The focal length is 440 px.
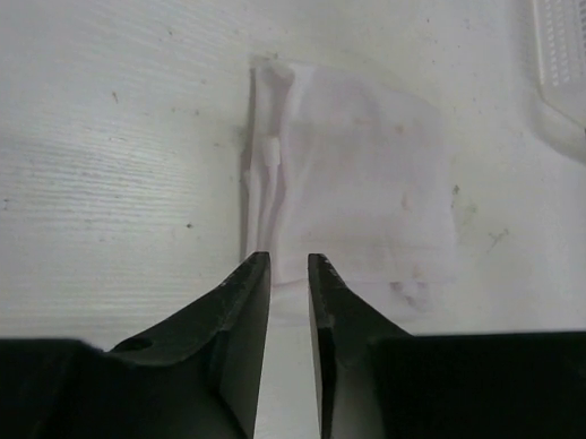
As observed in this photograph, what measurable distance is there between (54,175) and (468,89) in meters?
0.386

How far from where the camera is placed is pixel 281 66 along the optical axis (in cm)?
28.2

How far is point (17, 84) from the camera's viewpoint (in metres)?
0.188

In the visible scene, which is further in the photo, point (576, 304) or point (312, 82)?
point (576, 304)

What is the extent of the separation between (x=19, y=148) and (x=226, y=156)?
10.1 centimetres

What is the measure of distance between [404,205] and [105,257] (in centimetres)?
22.6

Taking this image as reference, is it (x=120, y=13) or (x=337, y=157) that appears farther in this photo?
(x=337, y=157)

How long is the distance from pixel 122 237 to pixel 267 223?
0.084 metres

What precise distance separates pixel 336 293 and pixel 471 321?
32.7 centimetres

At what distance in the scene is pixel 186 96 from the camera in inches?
9.35

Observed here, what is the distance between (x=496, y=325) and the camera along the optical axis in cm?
41.6

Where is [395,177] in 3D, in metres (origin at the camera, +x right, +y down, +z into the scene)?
(0.080, -0.033, 0.343)

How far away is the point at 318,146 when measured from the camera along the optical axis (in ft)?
0.966

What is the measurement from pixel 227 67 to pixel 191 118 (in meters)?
0.042

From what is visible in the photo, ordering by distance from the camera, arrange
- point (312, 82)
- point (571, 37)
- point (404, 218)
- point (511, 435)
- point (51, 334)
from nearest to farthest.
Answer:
point (511, 435)
point (51, 334)
point (312, 82)
point (404, 218)
point (571, 37)

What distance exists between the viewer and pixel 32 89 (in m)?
0.192

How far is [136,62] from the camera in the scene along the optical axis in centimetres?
22.2

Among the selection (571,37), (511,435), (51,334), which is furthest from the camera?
(571,37)

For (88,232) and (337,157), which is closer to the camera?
(88,232)

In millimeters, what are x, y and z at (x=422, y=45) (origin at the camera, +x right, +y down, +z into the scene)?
(116, -156, 390)

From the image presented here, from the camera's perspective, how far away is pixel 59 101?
198 millimetres

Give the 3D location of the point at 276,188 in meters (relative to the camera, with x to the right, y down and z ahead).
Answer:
(-0.010, -0.019, 0.268)

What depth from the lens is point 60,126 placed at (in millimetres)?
197
